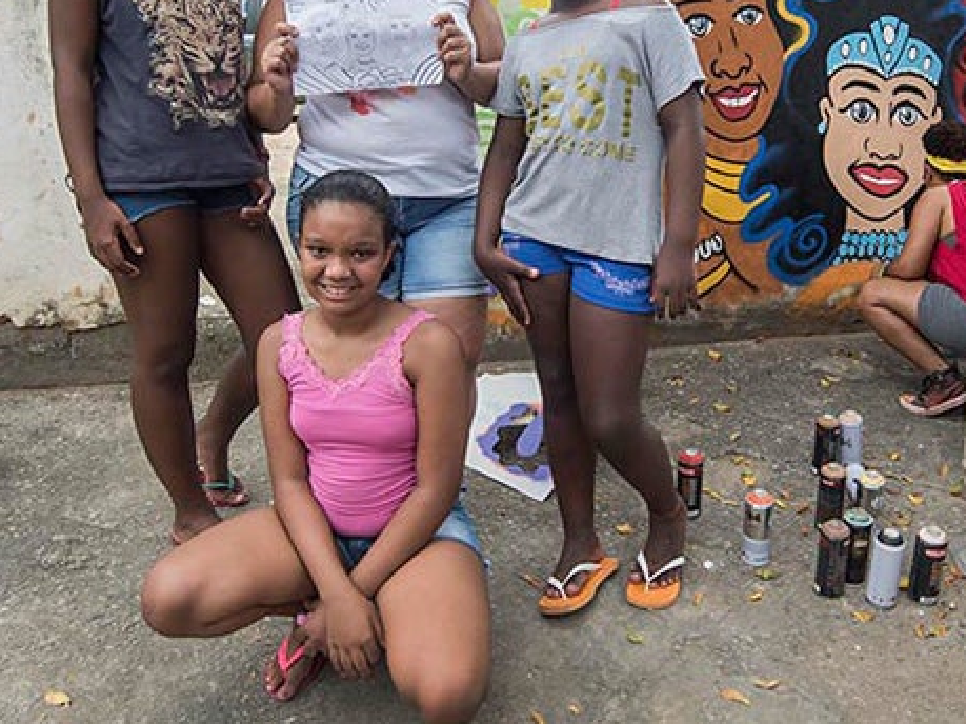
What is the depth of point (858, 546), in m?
2.697
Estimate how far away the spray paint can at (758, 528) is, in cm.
279.5
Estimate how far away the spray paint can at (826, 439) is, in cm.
330.5
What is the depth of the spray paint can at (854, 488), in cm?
297.7
